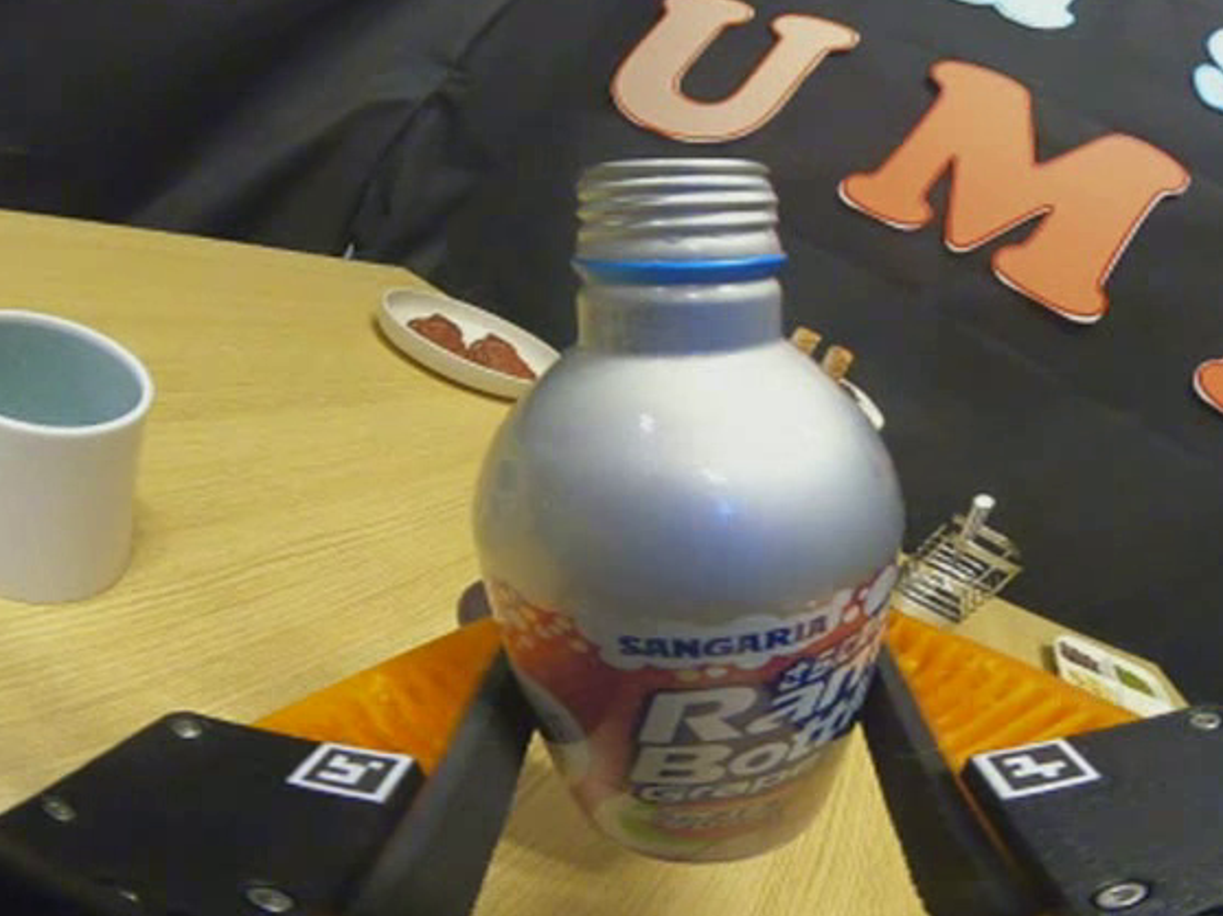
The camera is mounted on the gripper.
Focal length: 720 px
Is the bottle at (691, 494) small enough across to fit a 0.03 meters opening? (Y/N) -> N
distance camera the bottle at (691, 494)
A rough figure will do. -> 0.09 meters
